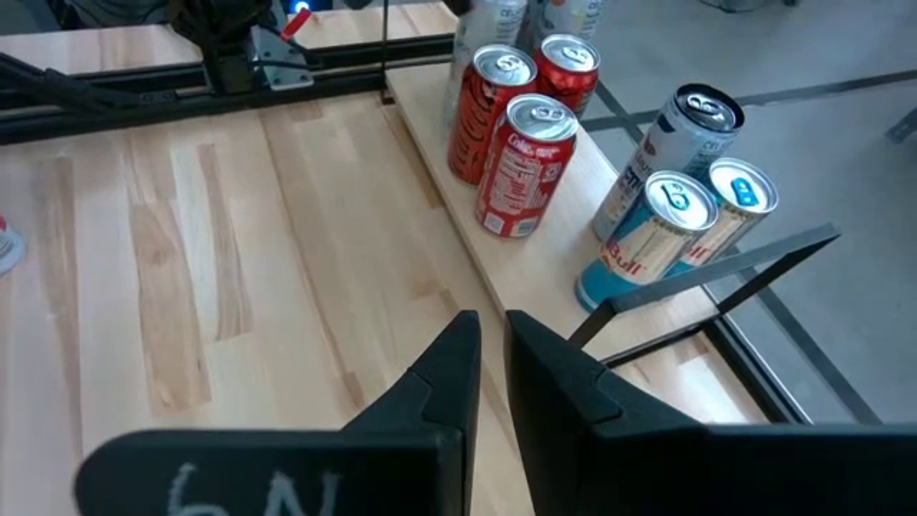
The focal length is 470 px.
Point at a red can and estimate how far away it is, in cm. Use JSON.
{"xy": [497, 78], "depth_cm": 37.7}
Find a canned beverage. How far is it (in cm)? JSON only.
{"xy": [674, 214], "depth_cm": 30.8}
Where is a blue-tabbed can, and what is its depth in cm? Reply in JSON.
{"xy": [740, 185], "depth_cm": 33.3}
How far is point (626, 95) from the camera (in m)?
2.112
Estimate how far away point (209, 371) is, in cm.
37.7
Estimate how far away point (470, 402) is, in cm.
7.2
